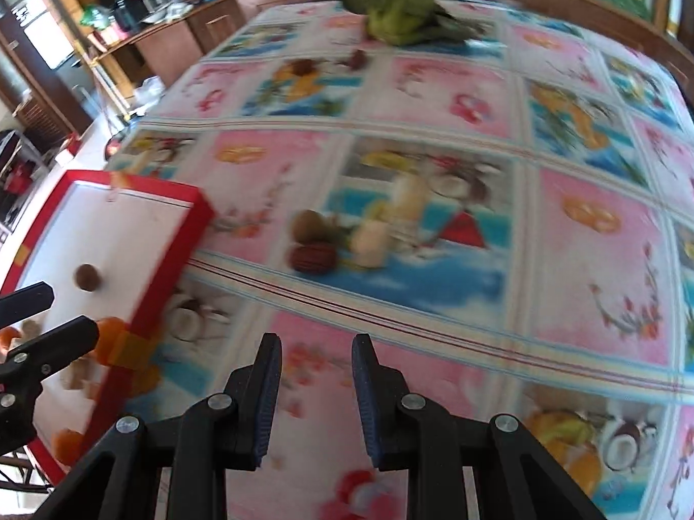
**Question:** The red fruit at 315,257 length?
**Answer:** That's around 1.1 inches.

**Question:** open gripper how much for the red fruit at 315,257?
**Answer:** 0.7 inches or so.

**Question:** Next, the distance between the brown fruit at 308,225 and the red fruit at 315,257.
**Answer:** approx 0.8 inches

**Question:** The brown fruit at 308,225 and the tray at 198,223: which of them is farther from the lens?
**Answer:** The tray is the farther one.

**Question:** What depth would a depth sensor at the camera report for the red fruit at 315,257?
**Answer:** About 6.9 inches from the camera.

